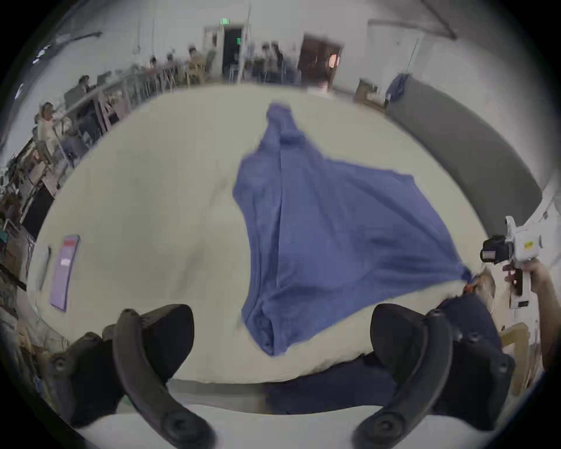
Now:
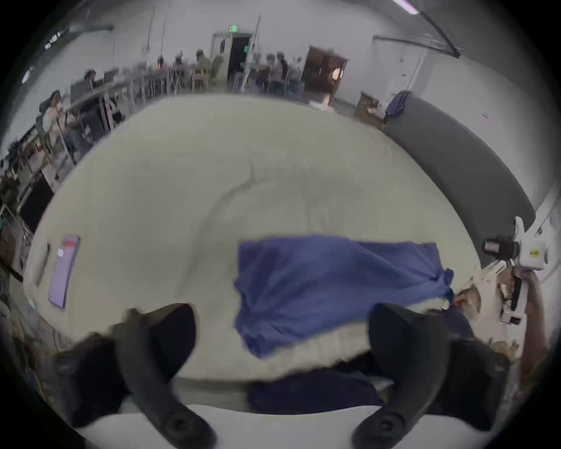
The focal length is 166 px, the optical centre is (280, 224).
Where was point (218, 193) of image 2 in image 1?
[216, 186]
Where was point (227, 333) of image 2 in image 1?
[233, 334]
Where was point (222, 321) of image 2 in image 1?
[226, 321]
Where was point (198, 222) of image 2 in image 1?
[196, 217]
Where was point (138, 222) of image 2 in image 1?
[135, 222]
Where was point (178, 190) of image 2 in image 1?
[175, 186]
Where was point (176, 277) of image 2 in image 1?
[176, 277]
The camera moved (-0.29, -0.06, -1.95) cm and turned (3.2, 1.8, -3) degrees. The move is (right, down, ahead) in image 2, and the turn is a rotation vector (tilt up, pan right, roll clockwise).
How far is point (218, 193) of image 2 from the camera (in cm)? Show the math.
In image 1: (216, 186)
Lens distortion: small
Corrected for the turn = (216, 186) rotated by (-3.2, -1.8, 3) degrees = (213, 192)
Disparity in x = 213 - 218 = -5 px, too small to triangulate
Depth by eye: about 33.4 cm
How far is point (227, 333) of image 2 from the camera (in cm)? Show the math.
In image 1: (233, 334)
Lens distortion: too large to triangulate
Depth by eye: about 18.9 cm
